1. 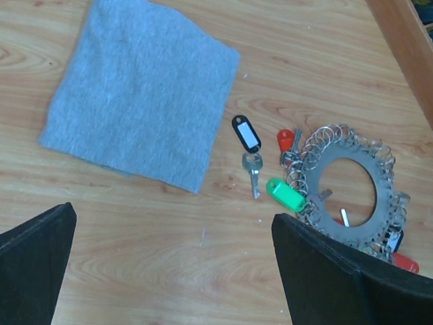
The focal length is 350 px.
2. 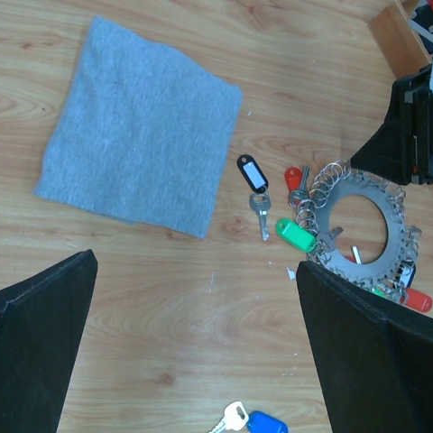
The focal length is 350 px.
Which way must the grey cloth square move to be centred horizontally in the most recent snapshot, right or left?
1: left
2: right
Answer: 2
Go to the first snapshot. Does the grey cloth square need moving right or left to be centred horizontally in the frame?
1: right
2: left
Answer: 1
